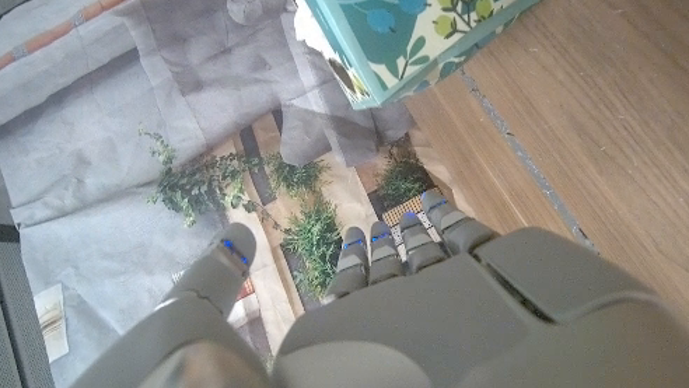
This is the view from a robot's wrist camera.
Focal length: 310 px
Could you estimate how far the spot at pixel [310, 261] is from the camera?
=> About 58.0cm.
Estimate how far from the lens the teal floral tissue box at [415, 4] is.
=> About 17.0cm.
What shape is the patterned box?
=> Rectangular, with straight edges
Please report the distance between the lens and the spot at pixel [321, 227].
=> About 58.2cm.
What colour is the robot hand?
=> The robot hand is grey, with small blue marks on its fingers.
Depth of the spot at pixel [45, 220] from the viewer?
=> About 71.9cm.
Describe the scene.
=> A grey robot hand reaches over a creased printed sheet showing green plants. A teal box with a leaf and berry pattern sits at the top, and a brown wood-grain surface is on the right.
